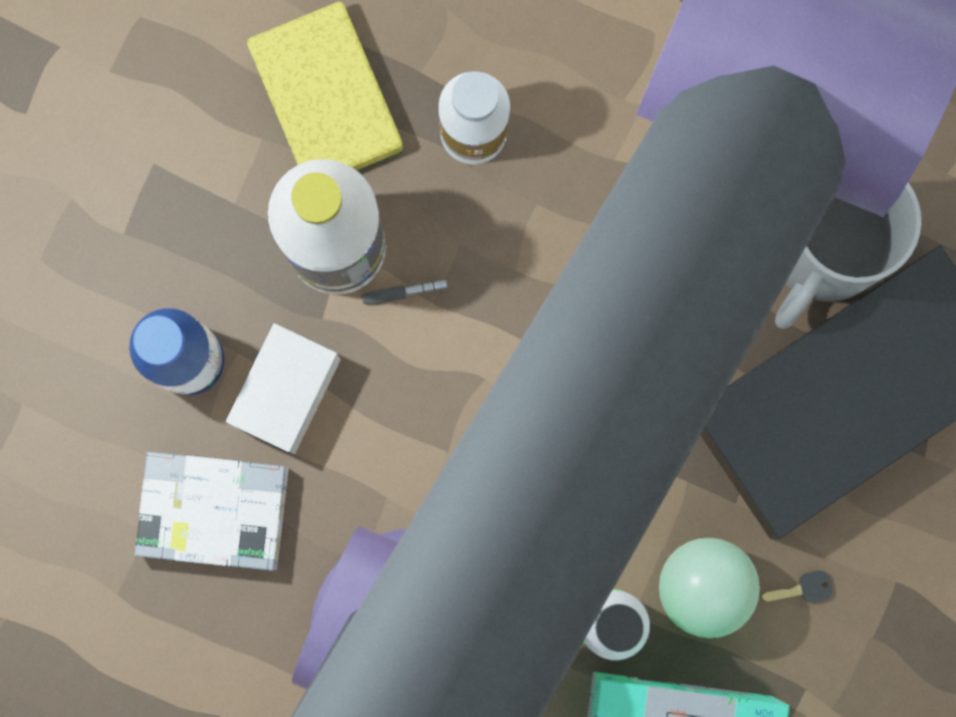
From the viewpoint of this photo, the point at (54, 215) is 4.6 ft away.
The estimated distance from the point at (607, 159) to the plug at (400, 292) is 0.6 ft.
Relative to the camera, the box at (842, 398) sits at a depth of 4.4 ft.
